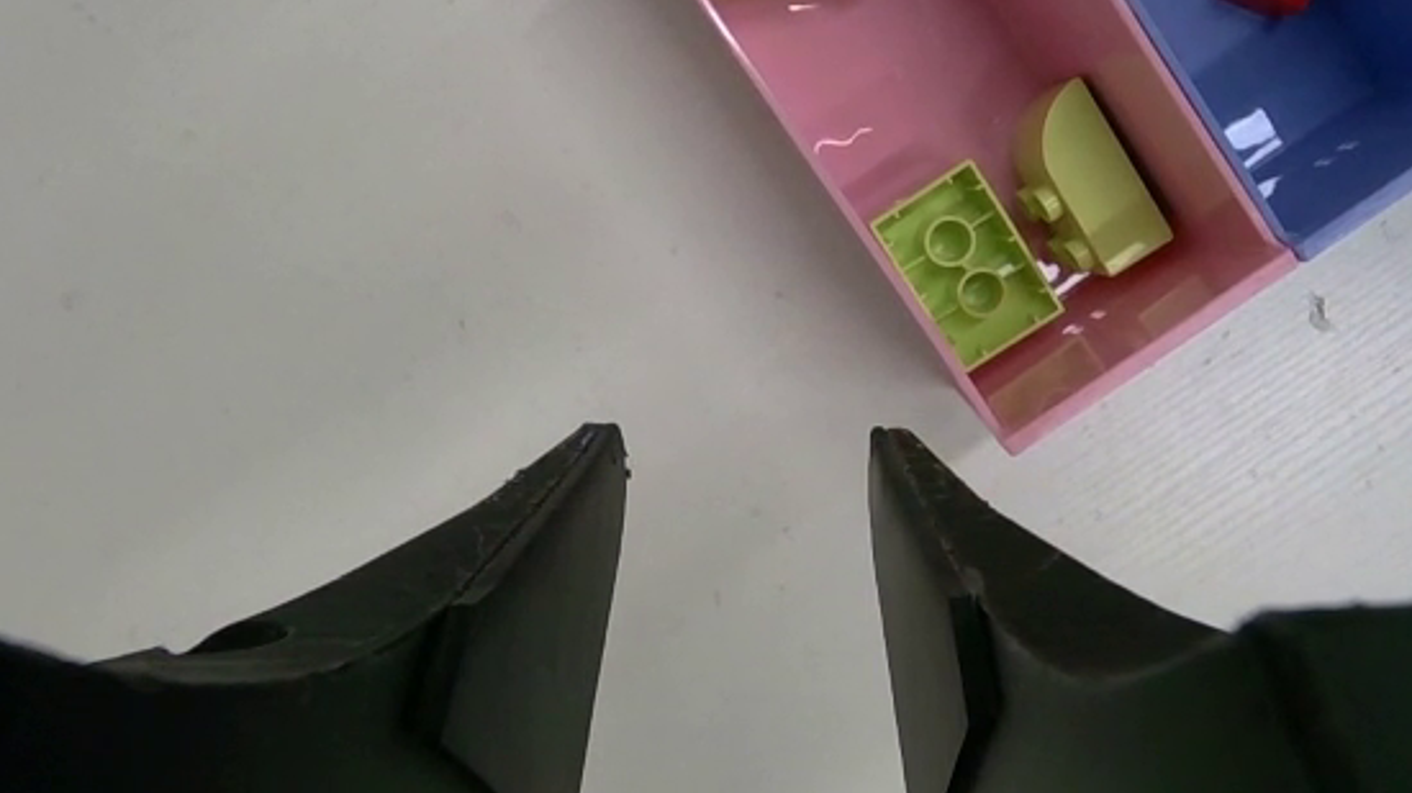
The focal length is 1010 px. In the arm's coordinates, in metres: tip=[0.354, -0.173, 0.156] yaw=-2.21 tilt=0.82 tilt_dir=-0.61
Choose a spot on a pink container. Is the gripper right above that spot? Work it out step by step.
Pink container: pixel (899, 73)
Where the gripper would land: (769, 358)
Error right in the picture: about 0.037 m
Error up in the picture: about 0.080 m
Picture right, in the arm's axes = (cos(yaw), sin(yaw)) = (cos(-2.21), sin(-2.21)) = (-0.597, -0.803)
Picture up, in the arm's axes = (-sin(yaw), cos(yaw)) = (0.803, -0.597)
Move = error right * picture right + error up * picture up = 0.037 * (-0.597, -0.803) + 0.080 * (0.803, -0.597) = (0.042, -0.077) m
Goal = tip + move = (0.354, -0.173) + (0.042, -0.077) = (0.396, -0.250) m
Length of the move = sqrt(0.042^2 + (-0.077)^2) = 0.088 m
Lined up (within 0.02 m)? 0.088 >= 0.02, so no
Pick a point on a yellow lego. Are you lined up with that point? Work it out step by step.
Yellow lego: pixel (1087, 193)
Where the gripper would land: (769, 358)
Error right in the picture: about 0.080 m
Error up in the picture: about 0.045 m
Picture right, in the arm's axes = (cos(yaw), sin(yaw)) = (cos(-2.21), sin(-2.21)) = (-0.597, -0.803)
Picture up, in the arm's axes = (-sin(yaw), cos(yaw)) = (0.803, -0.597)
Move = error right * picture right + error up * picture up = 0.080 * (-0.597, -0.803) + 0.045 * (0.803, -0.597) = (-0.012, -0.091) m
Goal = tip + move = (0.354, -0.173) + (-0.012, -0.091) = (0.342, -0.264) m
Length of the move = sqrt((-0.012)^2 + (-0.091)^2) = 0.092 m
Lined up (within 0.02 m)? 0.092 >= 0.02, so no
